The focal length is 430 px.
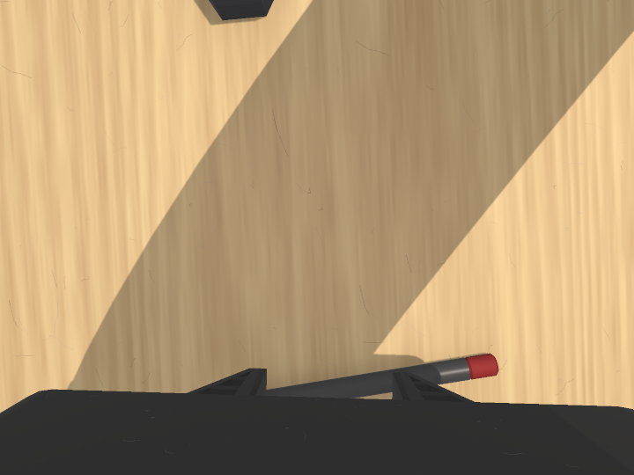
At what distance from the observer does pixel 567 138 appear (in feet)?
0.58

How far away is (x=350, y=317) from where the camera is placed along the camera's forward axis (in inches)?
7.22

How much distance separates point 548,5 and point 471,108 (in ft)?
0.17

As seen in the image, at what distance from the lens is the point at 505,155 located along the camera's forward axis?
0.587ft

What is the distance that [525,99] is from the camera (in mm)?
178

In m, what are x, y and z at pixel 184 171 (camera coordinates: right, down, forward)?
(-0.056, -0.028, 0.184)

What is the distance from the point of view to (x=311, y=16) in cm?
18.0

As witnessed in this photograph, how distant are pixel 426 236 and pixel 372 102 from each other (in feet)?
0.20

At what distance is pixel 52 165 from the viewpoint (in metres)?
0.19

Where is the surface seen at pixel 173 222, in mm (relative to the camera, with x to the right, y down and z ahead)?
(-61, -6, 185)

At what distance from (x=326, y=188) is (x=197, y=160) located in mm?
56

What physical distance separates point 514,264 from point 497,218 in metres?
0.02

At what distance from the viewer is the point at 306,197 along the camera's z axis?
18.2cm

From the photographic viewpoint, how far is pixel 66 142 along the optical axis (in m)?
0.18
